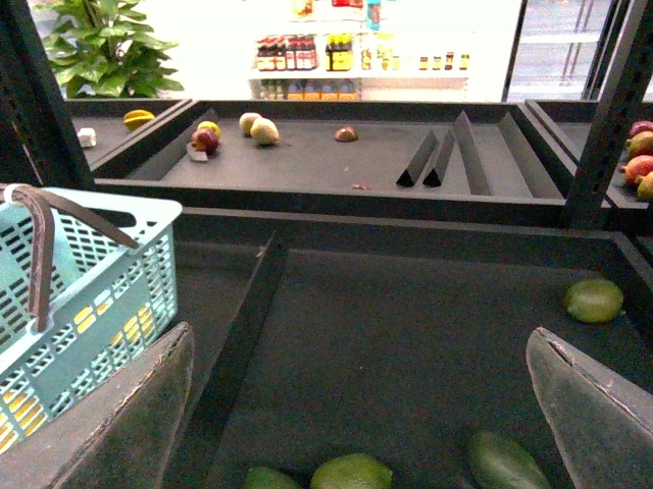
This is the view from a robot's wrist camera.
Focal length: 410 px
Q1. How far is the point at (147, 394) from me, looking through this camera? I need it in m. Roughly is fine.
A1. About 0.08 meters

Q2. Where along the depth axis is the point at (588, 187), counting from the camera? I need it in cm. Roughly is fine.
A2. About 70 centimeters

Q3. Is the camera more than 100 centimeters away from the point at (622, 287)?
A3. No

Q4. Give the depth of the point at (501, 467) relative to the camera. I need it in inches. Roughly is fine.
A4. About 16 inches

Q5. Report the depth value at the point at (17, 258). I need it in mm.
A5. About 580 millimeters

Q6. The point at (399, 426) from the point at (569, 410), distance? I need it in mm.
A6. About 459 millimeters

